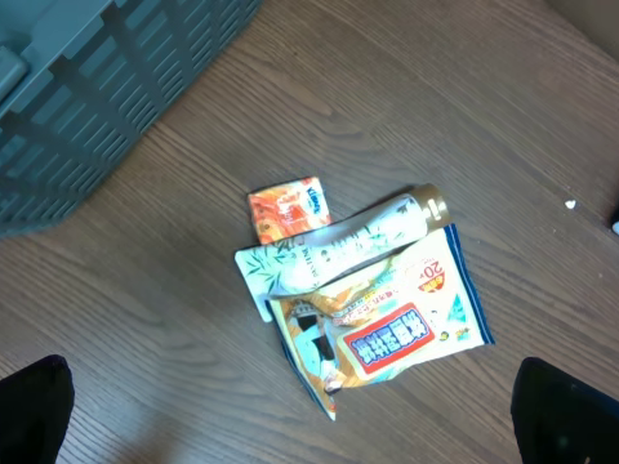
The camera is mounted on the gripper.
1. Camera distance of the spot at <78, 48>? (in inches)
7.8 in
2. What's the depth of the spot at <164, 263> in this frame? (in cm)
42.5 cm
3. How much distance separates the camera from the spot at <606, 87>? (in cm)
50.1 cm
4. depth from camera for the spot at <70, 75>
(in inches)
8.4 in
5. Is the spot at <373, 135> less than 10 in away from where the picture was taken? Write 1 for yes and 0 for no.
0
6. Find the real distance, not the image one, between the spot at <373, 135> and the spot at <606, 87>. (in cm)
28.6 cm
